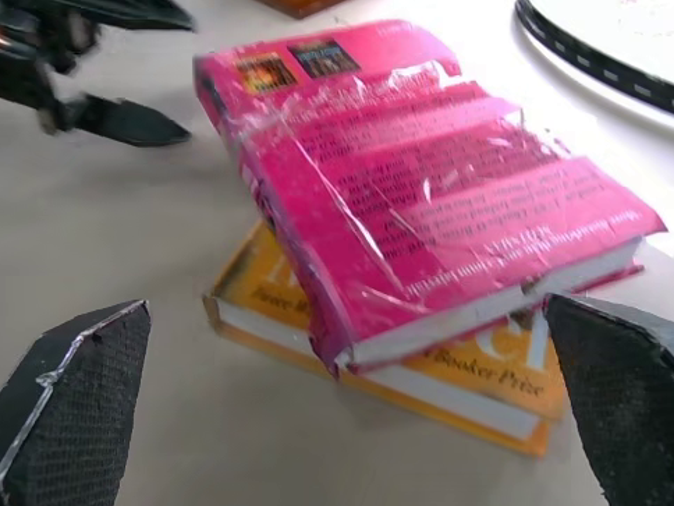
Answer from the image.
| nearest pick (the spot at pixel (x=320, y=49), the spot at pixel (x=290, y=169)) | the spot at pixel (x=290, y=169) |
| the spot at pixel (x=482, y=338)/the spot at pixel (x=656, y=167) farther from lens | the spot at pixel (x=656, y=167) |
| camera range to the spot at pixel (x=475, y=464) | 8 in |
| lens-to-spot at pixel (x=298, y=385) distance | 9 in |
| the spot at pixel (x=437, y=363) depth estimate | 9 in |
